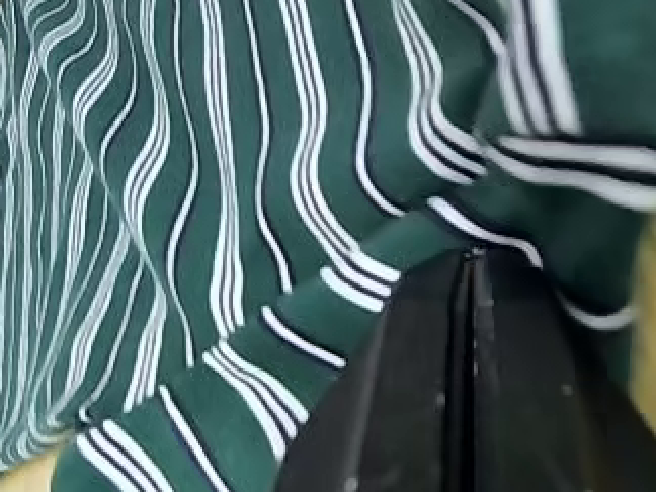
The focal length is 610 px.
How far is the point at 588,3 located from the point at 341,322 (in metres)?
0.073

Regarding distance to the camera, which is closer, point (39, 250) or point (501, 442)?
point (501, 442)

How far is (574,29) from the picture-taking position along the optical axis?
8.5 centimetres

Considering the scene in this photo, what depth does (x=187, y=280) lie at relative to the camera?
0.191m

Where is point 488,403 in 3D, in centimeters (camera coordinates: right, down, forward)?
(1.6, 1.6, 6.2)

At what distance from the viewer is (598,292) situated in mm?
84

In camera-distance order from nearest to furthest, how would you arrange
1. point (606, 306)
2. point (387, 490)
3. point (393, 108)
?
point (387, 490), point (606, 306), point (393, 108)

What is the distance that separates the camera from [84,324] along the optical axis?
25.0 centimetres

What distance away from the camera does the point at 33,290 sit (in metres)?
0.307

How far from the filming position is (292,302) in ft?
0.433

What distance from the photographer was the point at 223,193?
18.2cm

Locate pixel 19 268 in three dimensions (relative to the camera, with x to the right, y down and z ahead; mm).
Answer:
(-141, 9, 327)

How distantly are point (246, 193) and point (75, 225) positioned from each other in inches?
5.21

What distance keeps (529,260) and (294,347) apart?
5.7cm

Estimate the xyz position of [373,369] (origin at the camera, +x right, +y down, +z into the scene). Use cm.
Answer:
(0.5, 1.3, 6.8)

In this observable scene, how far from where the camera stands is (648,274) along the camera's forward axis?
0.083m

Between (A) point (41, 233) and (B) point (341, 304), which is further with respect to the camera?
(A) point (41, 233)

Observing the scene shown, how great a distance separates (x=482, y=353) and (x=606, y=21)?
0.053 meters

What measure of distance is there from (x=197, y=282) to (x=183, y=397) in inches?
1.58

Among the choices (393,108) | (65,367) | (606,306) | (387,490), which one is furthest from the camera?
(65,367)

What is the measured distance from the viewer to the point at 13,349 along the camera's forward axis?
0.312m

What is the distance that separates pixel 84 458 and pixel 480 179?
127 millimetres

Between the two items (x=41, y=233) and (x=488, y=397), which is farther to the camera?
(x=41, y=233)
